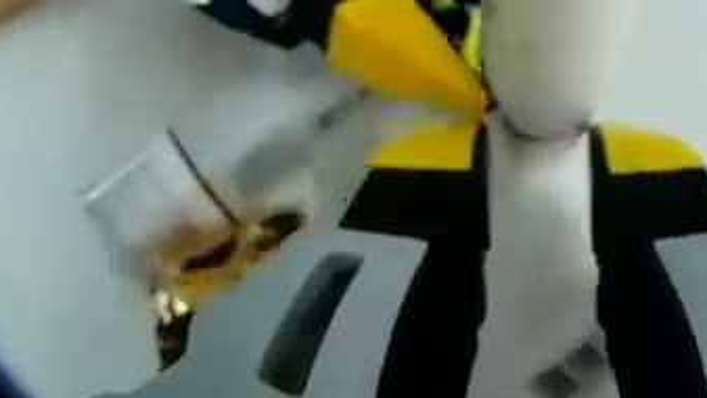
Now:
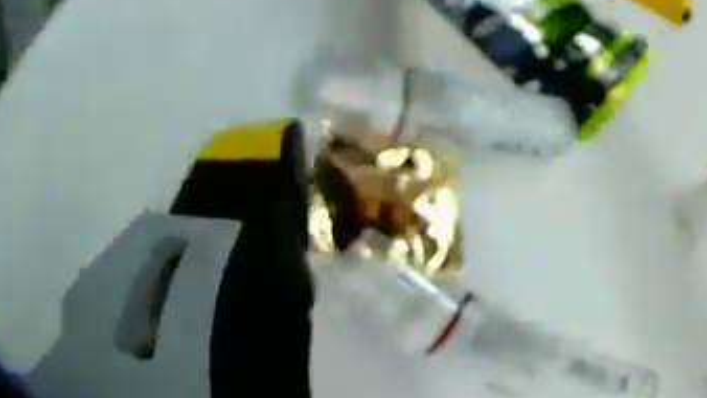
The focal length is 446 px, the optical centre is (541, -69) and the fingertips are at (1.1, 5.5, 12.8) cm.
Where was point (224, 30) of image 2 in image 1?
[45, 177]
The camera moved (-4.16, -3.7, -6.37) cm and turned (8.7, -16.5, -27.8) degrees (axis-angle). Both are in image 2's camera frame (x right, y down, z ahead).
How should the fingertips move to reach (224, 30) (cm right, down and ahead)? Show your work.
In image 1: (45, 177)
Lens distortion: too large to triangulate
Depth by eye ≈ 18.0 cm
Right of the camera ≈ -16.0 cm
Down from the camera ≈ 5.0 cm
Offset = (right, down, depth) − fingertips = (-16.0, 5.0, 18.0) − (1.1, 5.5, 12.8) = (-17.1, -0.5, 5.2) cm
Is that point where the fingertips would close? no
